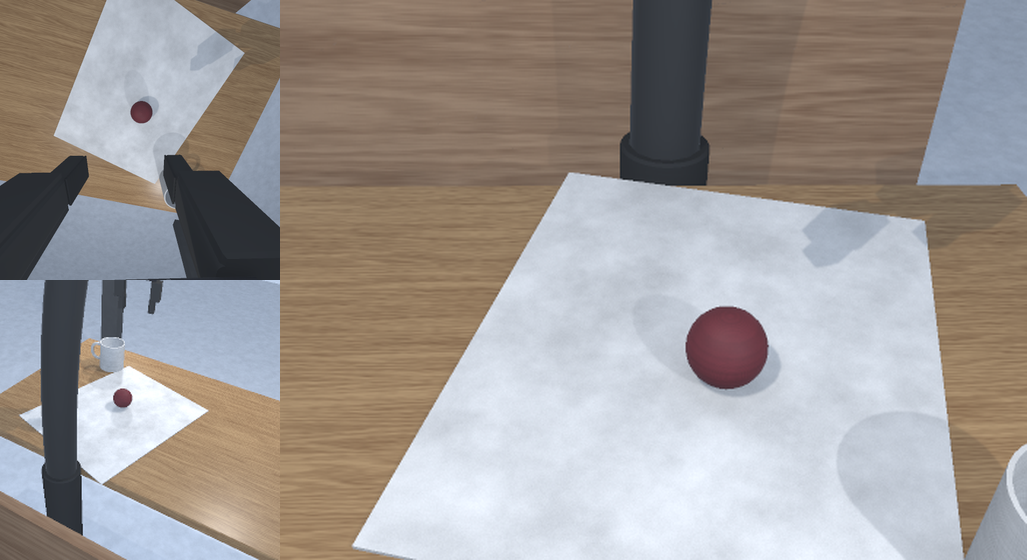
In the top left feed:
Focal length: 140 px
how far away is the spot at pixel <111, 22> from the camera in this shot
In millimetres, please. Roughly is fine. Return JSON.
=> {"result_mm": 328}
how far away is the spot at pixel <125, 21> from the camera in this shot
In millimetres, please. Roughly is fine. Return JSON.
=> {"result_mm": 327}
how far away is the ball at <141, 112> from the camera in this shot
In millimetres, please. Roughly is fine. Return JSON.
=> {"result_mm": 336}
how far away is the spot at pixel <160, 210> from the camera in this shot
In millimetres, please. Roughly is fine. Return JSON.
=> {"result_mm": 1461}
how far away is the spot at pixel <84, 32> from the camera in this shot
In millimetres, please. Roughly is fine. Return JSON.
=> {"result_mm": 336}
how far away is the spot at pixel <275, 217> from the camera in this shot
In millimetres, please. Roughly is fine. Return JSON.
=> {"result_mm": 1501}
